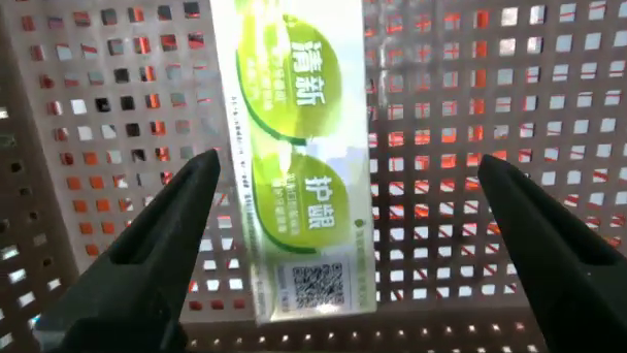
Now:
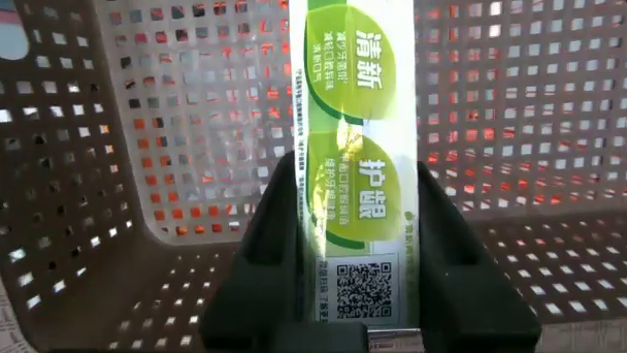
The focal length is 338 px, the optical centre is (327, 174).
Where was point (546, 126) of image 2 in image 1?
[595, 196]
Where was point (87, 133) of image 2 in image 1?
out of view
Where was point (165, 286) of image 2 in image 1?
out of view
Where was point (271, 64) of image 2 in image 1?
hidden
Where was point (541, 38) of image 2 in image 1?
[596, 85]
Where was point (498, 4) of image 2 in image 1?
[539, 40]
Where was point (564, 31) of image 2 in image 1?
out of view
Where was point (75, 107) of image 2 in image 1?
out of view
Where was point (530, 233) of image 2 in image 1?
hidden
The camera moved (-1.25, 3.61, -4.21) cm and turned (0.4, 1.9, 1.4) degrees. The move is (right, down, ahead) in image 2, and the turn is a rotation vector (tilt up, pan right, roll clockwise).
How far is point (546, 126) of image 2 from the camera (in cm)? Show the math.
Same point in image 1: (595, 196)
Lens distortion: small
Without the rotation = (595, 196) rotated by (-0.4, -1.9, -1.4) degrees = (578, 192)
Parallax in y = 192 - 126 = 66 px
Pixels from centre = 192 - 174 = 18 px
Depth = (focal length * move down - pixels from centre * move ahead) / parallax = (338 * 3.61 - 18 * (-4.21)) / 66 = (1220.18 - (-75.78)) / 66 = 1295.96 / 66 = 19.6 cm
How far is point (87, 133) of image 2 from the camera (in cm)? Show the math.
Same point in image 1: out of view, so can't triangulate
Depth ~ 16.9 cm
